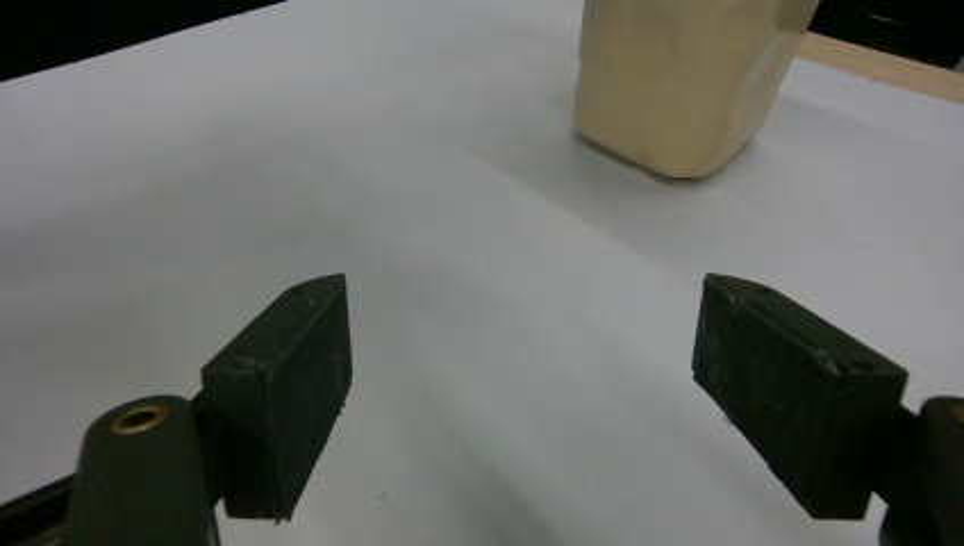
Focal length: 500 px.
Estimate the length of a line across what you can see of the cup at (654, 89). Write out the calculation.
True size ≈ 9.6 cm
Endpoints: (576, 89), (778, 89)
Size in the image = 778 - 576 = 202 px
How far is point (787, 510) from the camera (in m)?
0.14
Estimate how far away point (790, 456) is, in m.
0.07
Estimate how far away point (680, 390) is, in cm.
16.8
